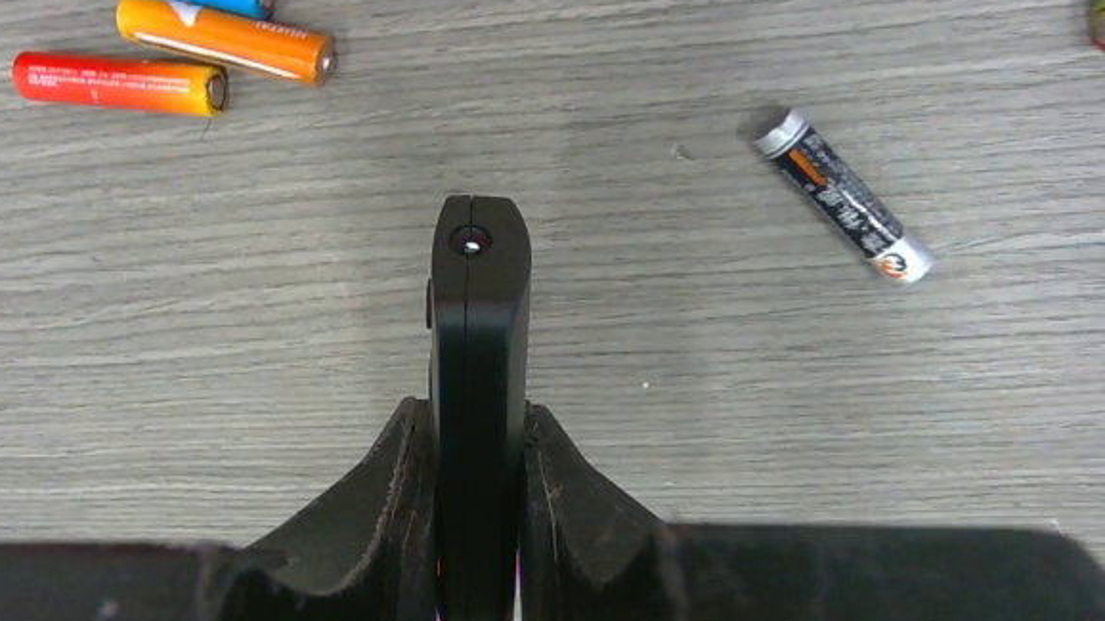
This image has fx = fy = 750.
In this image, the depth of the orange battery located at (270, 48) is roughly 15 cm.
